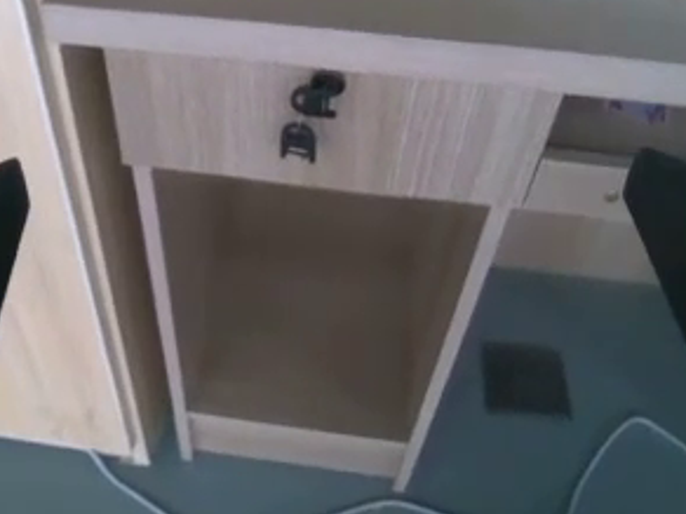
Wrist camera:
The surface at x=548, y=303 or the surface at x=614, y=95: which one is farther away from the camera?
[A] the surface at x=548, y=303
[B] the surface at x=614, y=95
A
By how much does the camera's distance to the surface at x=306, y=491 exceed its distance to the surface at x=175, y=36?
[A] 303mm
[B] 515mm
B
If you stretched a string from the surface at x=142, y=320 straight to the surface at x=548, y=303, how long would it be?
[A] 622mm
[B] 1204mm
A
